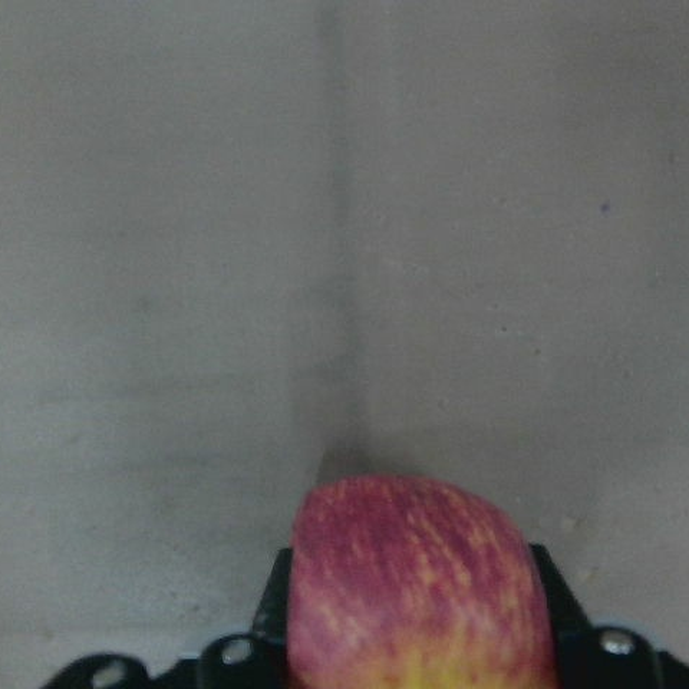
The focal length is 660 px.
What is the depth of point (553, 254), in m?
0.154
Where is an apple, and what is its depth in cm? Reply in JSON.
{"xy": [416, 594], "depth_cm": 11.3}
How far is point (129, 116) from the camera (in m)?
0.154
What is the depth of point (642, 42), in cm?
14.8
